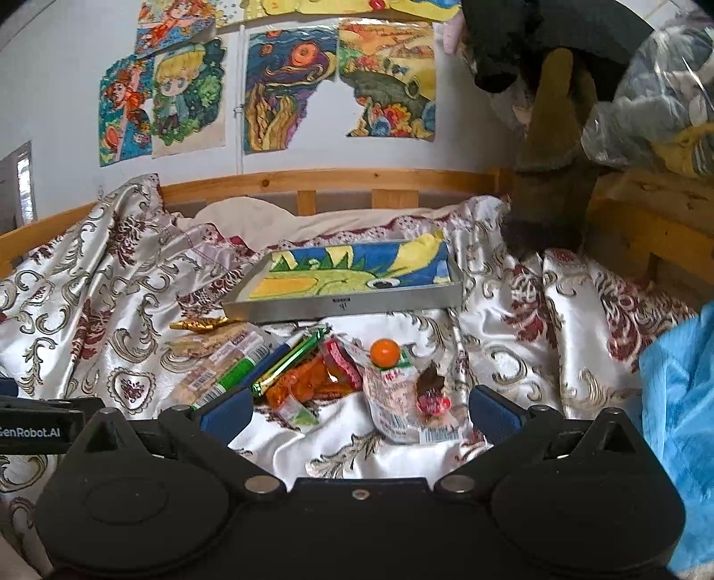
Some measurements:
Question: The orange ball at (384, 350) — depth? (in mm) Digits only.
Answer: 363

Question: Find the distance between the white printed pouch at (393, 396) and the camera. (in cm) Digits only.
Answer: 31.7

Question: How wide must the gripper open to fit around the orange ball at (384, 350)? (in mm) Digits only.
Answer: 34

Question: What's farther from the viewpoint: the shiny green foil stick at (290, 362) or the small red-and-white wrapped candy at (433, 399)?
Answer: shiny green foil stick

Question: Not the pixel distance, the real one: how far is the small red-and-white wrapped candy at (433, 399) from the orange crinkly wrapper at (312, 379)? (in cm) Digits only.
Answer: 11.3

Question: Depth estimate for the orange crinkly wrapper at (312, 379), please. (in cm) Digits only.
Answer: 30.6

